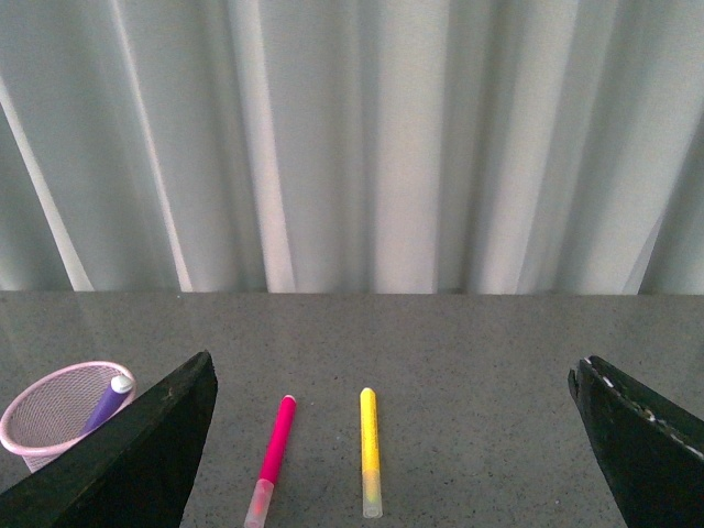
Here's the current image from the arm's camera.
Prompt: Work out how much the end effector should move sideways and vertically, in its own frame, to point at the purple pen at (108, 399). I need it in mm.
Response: 198mm left, then 187mm down

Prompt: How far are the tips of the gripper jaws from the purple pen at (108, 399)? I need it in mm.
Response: 318mm

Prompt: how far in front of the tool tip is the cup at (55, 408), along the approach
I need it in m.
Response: 0.18m

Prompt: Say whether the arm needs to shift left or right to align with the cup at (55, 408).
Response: left

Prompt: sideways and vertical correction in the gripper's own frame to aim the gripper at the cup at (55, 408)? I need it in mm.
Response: 257mm left, then 213mm down

